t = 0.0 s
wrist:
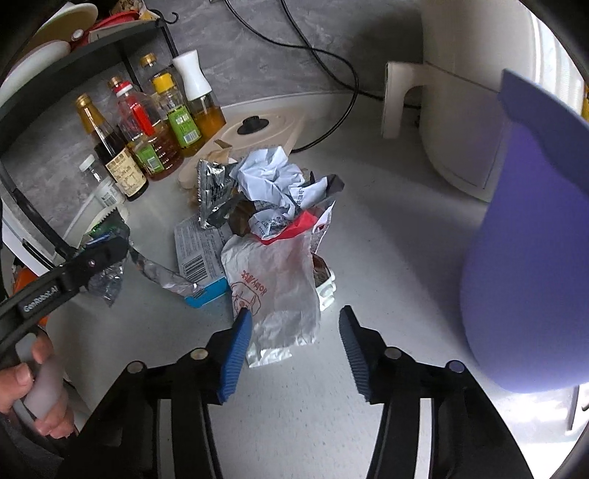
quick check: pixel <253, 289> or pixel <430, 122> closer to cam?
Pixel <253, 289>

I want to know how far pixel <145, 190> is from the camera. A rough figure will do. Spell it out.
Thirty-seven centimetres

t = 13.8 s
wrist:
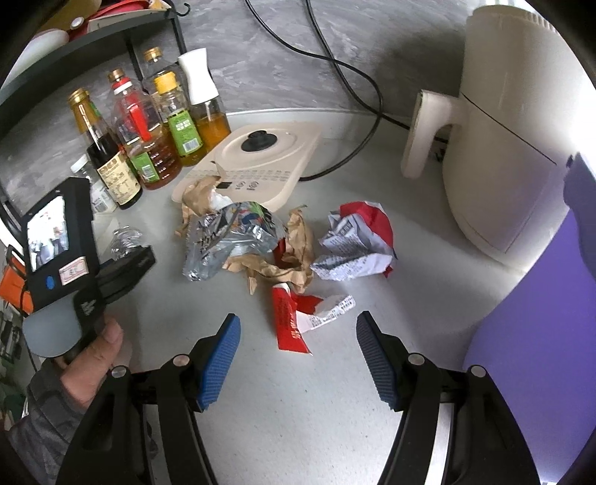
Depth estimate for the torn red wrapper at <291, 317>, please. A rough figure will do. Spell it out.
Fifteen centimetres

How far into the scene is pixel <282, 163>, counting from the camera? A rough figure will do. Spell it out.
Twenty-seven centimetres

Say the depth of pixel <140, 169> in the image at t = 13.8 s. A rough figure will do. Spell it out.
Thirty-one centimetres

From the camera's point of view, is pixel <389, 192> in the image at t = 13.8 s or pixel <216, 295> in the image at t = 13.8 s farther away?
Pixel <389, 192> in the image at t = 13.8 s

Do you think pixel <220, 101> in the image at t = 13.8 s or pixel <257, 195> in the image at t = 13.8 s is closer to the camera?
Pixel <257, 195> in the image at t = 13.8 s

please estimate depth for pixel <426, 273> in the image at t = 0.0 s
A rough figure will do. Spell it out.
Seventeen centimetres

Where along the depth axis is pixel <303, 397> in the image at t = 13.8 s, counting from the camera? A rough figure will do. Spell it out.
Fifteen centimetres

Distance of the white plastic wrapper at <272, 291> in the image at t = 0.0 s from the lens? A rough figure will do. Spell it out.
Fifteen centimetres

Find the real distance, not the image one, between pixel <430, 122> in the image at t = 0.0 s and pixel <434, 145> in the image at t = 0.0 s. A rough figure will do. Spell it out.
Three centimetres

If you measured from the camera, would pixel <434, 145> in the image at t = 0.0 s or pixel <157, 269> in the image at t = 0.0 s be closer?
Pixel <157, 269> in the image at t = 0.0 s

